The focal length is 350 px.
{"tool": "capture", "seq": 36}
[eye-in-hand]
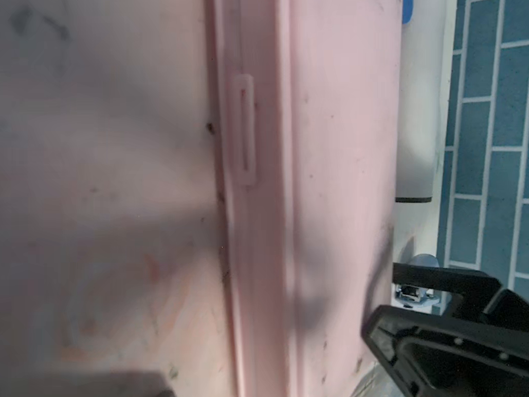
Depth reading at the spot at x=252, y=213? 9.7 cm
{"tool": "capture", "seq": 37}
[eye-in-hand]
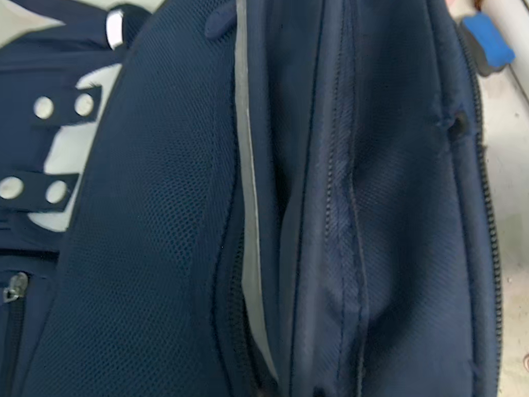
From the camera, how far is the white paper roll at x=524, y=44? 36.4 cm
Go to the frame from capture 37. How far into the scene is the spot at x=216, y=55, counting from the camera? 15.2 cm
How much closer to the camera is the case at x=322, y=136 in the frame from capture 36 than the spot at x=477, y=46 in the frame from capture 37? 27.8 cm
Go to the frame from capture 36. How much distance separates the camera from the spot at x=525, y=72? 43.1 cm
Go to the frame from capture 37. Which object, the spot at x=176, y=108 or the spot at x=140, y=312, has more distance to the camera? The spot at x=176, y=108
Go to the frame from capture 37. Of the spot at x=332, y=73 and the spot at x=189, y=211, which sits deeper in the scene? The spot at x=189, y=211
